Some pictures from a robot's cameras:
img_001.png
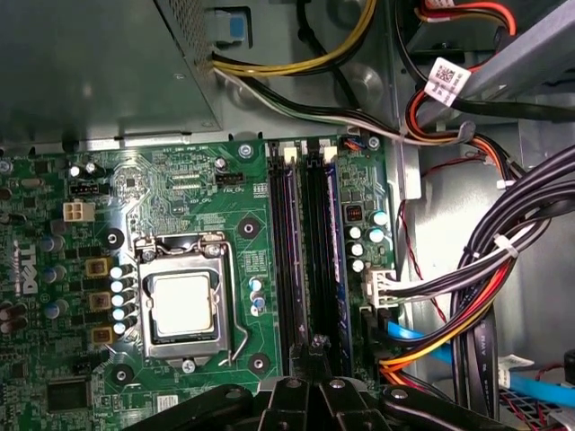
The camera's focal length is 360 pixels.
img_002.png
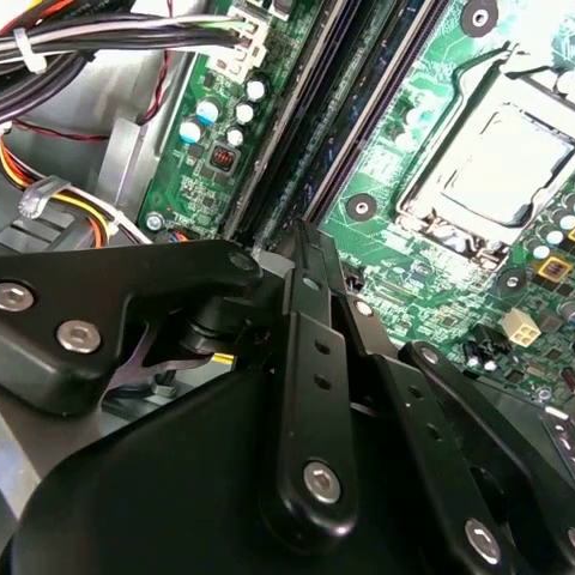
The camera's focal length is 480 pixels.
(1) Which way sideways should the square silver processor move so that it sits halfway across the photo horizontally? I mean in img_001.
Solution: Right
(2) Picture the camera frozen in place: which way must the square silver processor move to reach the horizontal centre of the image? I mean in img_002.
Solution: Left
